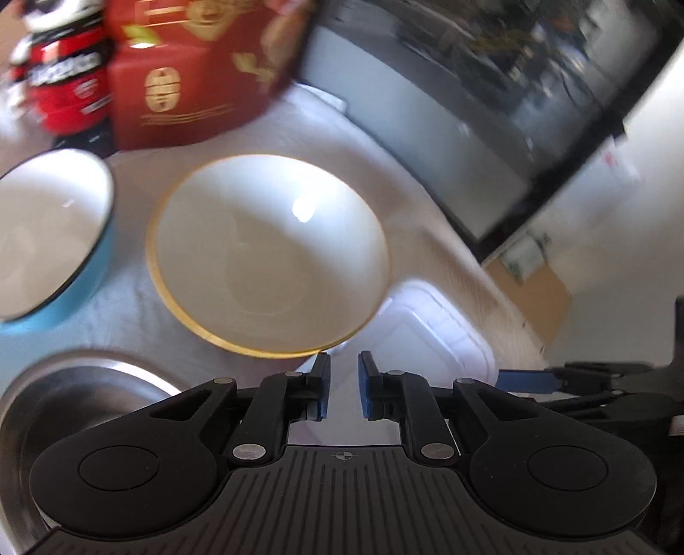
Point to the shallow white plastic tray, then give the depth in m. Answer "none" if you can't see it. (x=440, y=329), 0.27 metres
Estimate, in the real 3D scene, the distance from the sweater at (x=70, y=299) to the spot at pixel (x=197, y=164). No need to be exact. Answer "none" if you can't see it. none
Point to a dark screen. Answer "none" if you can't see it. (x=470, y=107)
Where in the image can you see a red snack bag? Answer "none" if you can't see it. (x=193, y=77)
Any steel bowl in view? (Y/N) Y
